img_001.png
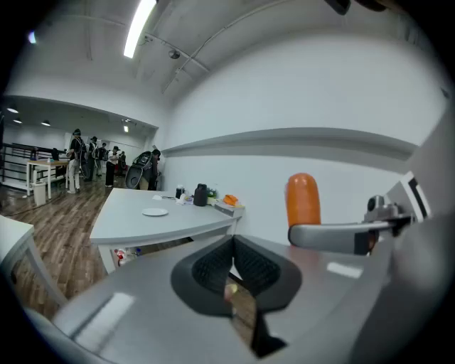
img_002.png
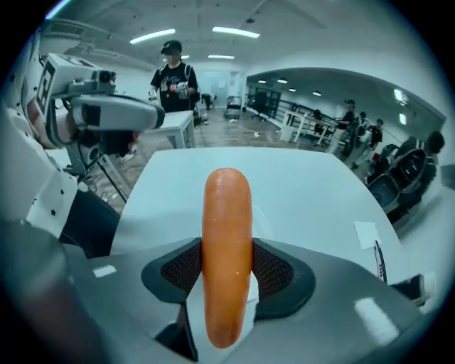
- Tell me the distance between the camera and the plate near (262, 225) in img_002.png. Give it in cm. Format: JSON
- {"value_cm": 19.4}
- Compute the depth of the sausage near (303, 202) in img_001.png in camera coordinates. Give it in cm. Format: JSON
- {"value_cm": 11.5}
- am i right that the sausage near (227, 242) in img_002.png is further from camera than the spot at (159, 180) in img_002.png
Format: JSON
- {"value": false}
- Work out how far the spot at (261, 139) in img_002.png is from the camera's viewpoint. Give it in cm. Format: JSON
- {"value_cm": 241.6}
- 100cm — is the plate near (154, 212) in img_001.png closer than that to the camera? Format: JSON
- {"value": true}
